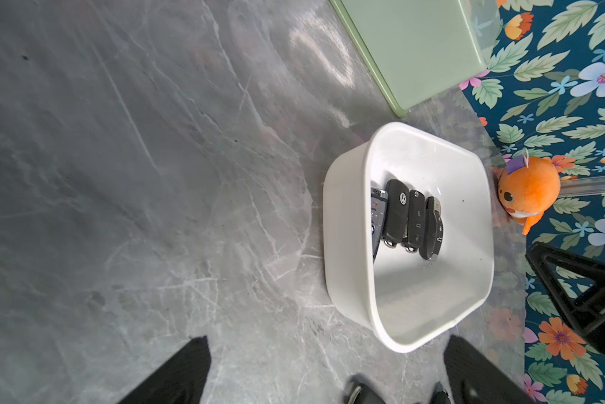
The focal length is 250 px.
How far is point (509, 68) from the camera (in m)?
0.431
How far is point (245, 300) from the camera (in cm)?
17.1
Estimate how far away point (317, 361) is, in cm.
20.6
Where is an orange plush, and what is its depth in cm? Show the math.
Position in the image: (529, 190)
Edge pixels: (510, 161), (546, 209)
Size in pixels = sqrt((546 - 510)^2 + (209 - 161)^2) = 60 px
Real size: about 11.1 cm
Distance = focal length * real size / size in pixels = 250 * 11.1 / 60 = 46.2 cm
